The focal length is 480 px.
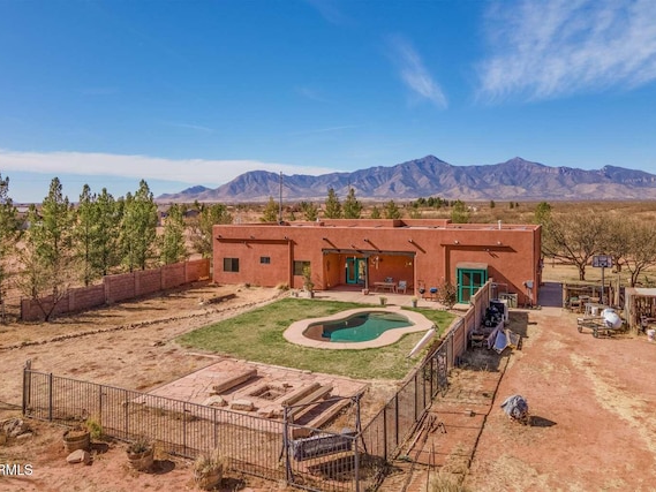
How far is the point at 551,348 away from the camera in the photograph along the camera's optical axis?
63.9ft

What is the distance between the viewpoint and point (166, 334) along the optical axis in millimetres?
21480

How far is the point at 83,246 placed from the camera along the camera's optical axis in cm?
3162

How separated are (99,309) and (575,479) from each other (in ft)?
81.7

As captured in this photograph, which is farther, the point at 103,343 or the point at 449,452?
the point at 103,343

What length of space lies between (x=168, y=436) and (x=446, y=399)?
25.9 ft

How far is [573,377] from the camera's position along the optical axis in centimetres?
1632

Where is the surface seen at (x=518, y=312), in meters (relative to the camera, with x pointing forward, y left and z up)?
(25.89, -10.13, -3.57)

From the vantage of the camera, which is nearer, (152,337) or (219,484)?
(219,484)

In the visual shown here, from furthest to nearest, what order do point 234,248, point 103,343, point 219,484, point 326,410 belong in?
point 234,248
point 103,343
point 326,410
point 219,484

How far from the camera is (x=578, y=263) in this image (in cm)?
3672

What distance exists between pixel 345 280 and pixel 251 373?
1878cm

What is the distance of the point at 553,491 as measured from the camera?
31.8 feet

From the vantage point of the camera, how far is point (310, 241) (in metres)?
32.2

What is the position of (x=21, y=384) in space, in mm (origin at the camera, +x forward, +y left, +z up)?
(15222, 9792, -4419)

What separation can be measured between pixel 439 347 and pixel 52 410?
449 inches

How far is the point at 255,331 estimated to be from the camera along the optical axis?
71.7 feet

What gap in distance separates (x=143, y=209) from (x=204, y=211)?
19.1 metres

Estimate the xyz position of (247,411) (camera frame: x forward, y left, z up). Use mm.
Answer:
(13234, 2224, -4571)

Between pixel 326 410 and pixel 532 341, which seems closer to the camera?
pixel 326 410

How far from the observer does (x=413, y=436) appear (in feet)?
39.6

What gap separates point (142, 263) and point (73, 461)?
1032 inches

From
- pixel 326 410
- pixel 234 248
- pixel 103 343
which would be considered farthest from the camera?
pixel 234 248
